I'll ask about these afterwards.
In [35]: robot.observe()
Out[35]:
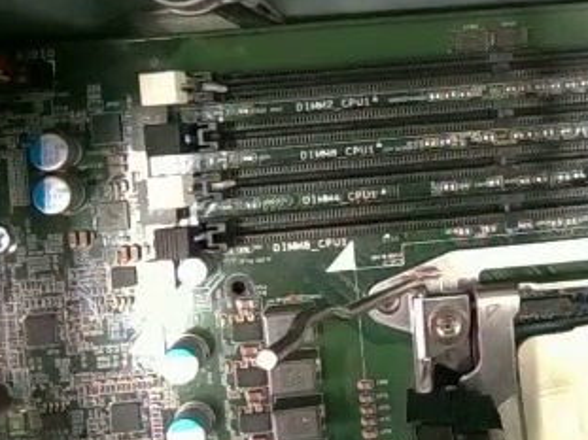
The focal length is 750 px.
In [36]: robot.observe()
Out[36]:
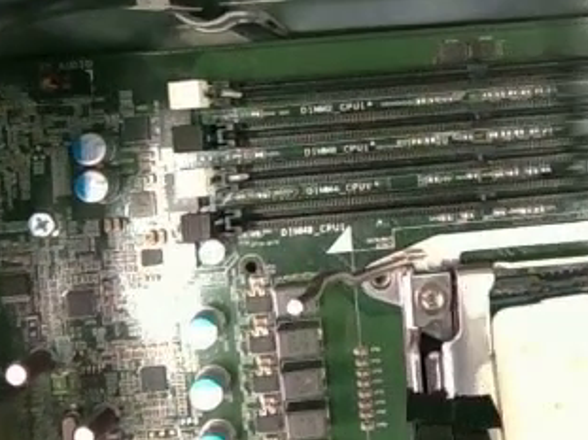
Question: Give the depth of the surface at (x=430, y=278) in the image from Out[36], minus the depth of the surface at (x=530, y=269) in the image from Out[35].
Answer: 2.5 cm

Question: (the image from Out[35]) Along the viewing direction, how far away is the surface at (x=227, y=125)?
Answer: 16.4 cm

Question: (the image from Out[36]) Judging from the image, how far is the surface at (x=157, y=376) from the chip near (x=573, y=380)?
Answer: 10.5 cm

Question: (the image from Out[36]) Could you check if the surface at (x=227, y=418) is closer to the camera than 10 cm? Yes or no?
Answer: No

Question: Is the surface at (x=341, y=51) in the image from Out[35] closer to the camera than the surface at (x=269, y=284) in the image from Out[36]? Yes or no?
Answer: Yes

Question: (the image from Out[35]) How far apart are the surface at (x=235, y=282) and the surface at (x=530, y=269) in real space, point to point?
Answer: 6.6 cm

